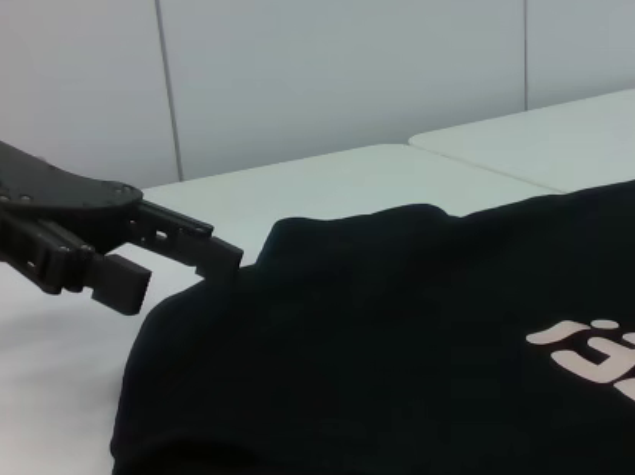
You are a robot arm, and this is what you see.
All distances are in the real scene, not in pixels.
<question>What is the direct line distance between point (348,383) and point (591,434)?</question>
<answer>11.5 cm</answer>
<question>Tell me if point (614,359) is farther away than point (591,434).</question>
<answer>yes</answer>
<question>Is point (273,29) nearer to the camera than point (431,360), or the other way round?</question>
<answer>point (431,360)</answer>
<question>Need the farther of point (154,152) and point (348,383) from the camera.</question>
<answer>point (154,152)</answer>
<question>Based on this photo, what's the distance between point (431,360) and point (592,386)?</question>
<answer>7.9 cm</answer>
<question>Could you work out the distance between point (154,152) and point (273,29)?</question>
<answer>16.6 cm</answer>
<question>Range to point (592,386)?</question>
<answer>42.5 cm</answer>
